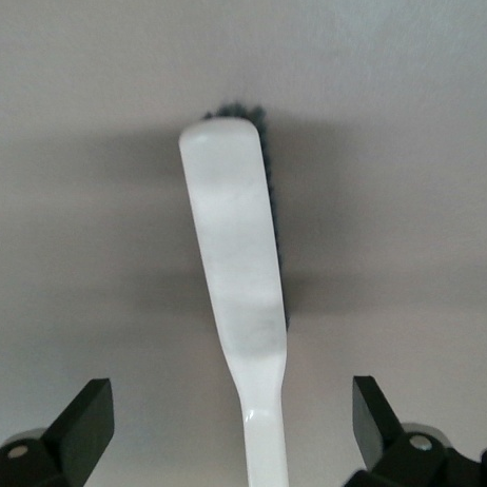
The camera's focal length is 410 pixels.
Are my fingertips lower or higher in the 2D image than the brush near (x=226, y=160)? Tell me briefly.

The fingertips are lower in the 2D image.

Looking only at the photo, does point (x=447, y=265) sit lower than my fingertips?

No.

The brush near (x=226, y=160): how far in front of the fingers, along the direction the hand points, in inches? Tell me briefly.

To be level with the brush near (x=226, y=160), the gripper must still advance 1.7 in.

